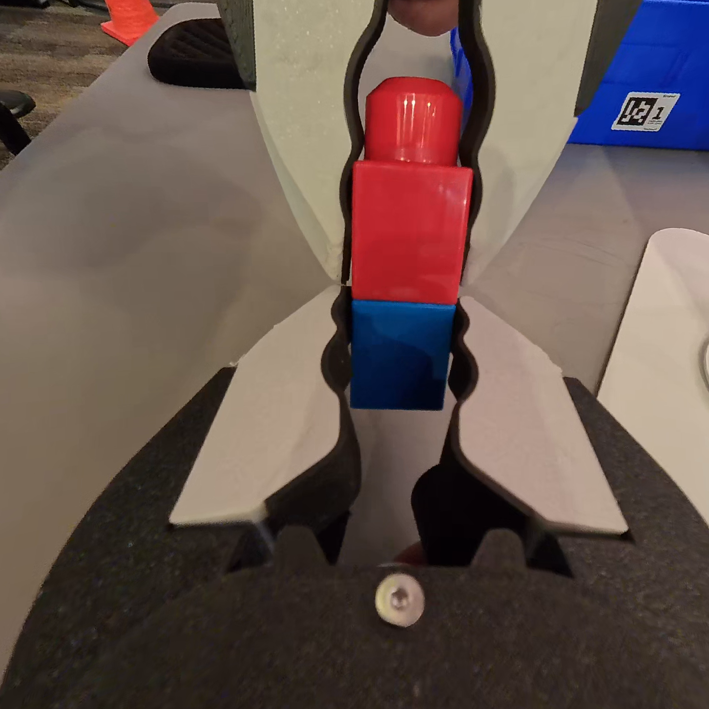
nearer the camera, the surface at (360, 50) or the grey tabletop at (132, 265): The surface at (360, 50).
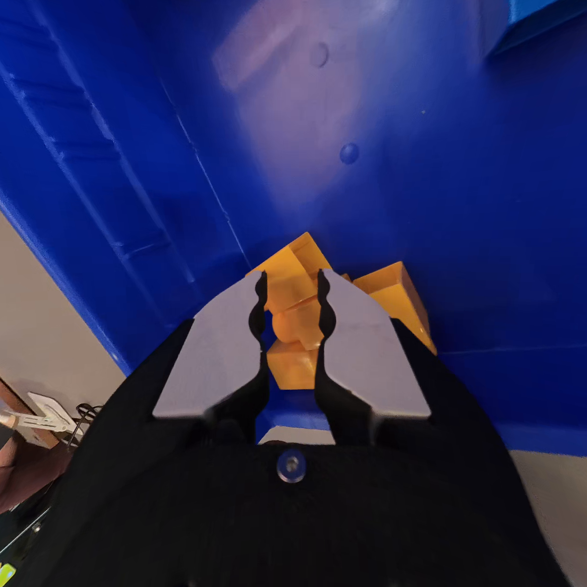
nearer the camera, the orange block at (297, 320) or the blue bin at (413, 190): The blue bin.
